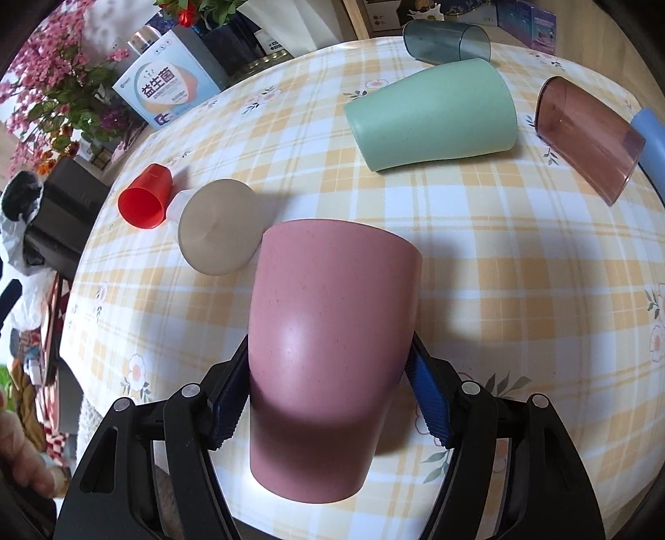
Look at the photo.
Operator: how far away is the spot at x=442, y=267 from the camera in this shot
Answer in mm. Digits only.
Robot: 137
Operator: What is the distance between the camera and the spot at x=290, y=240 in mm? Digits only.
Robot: 81
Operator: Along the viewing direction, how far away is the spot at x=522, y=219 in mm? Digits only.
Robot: 128
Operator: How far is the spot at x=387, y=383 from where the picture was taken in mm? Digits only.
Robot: 84
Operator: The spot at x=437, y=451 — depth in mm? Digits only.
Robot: 101
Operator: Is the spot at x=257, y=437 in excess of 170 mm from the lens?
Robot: no
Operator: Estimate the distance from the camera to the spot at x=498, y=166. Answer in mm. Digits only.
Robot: 146
